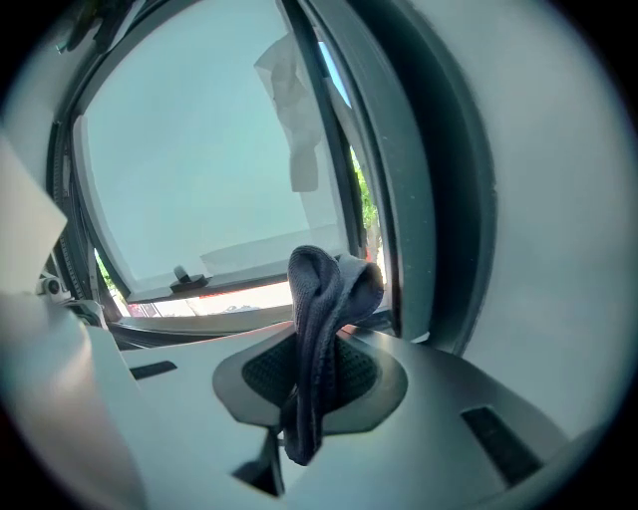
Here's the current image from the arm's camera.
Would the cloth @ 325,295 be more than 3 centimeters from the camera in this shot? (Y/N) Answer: Y
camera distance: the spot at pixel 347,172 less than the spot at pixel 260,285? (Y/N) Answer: Y
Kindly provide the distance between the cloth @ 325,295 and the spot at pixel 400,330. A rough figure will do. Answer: roughly 9 centimeters
